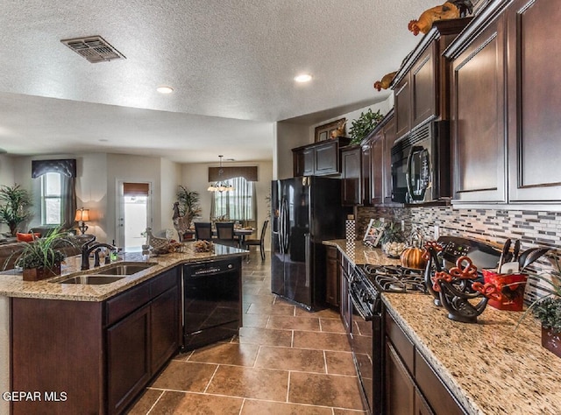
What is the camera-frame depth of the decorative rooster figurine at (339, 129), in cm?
402.3
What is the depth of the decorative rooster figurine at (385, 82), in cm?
228.7
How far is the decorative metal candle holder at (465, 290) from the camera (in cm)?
125.8
